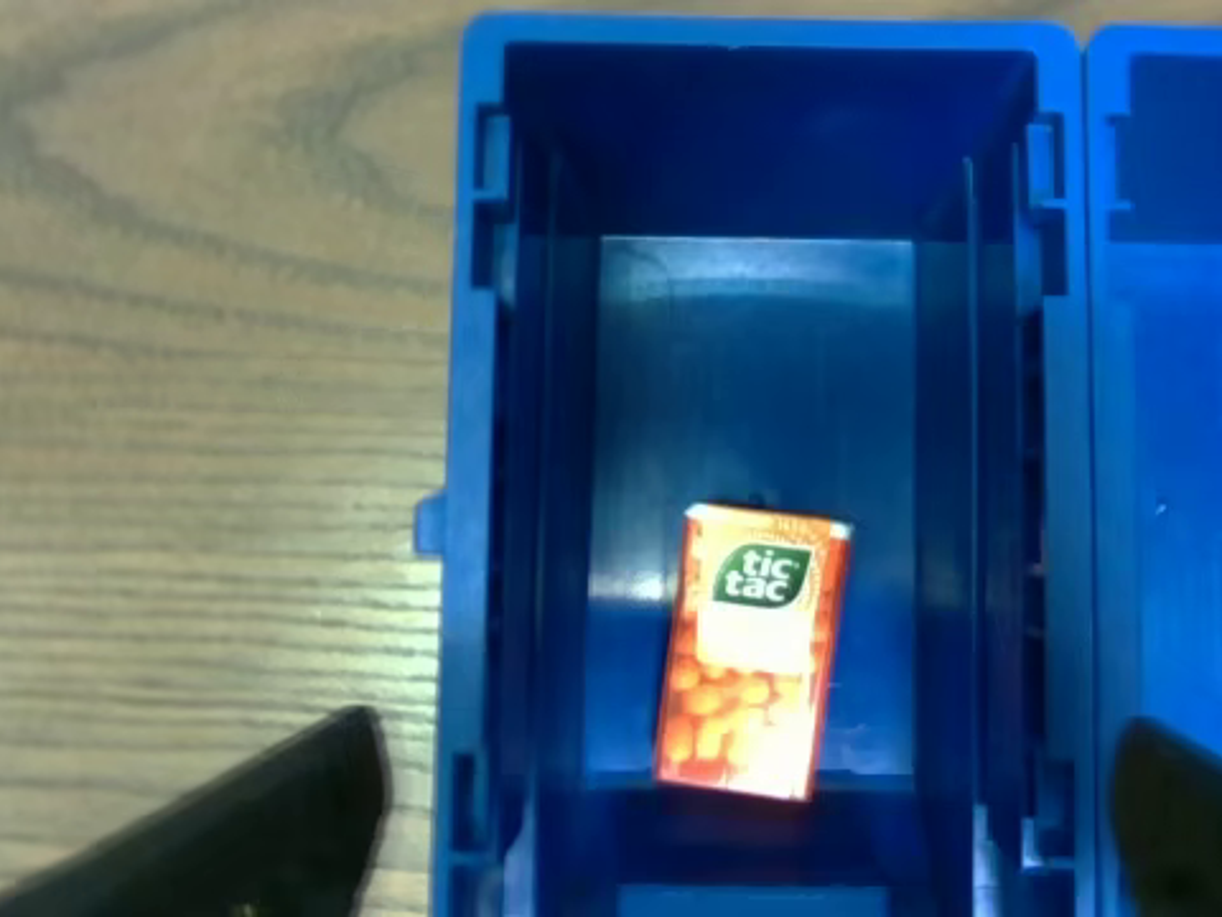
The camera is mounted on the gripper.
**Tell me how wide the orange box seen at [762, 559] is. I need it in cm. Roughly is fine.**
3

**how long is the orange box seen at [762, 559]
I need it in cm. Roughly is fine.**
6

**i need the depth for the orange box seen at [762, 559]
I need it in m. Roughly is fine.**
0.17

